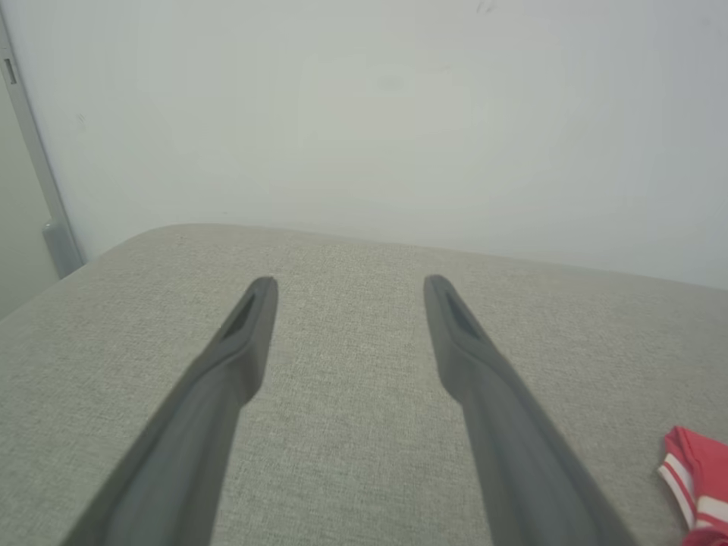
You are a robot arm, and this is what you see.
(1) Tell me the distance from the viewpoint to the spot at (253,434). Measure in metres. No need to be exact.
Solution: 0.22 m.
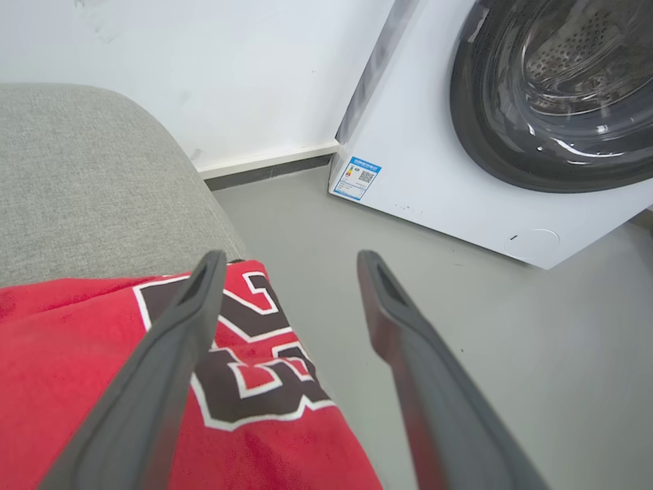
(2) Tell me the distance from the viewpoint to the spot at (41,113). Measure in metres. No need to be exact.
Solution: 0.22 m.
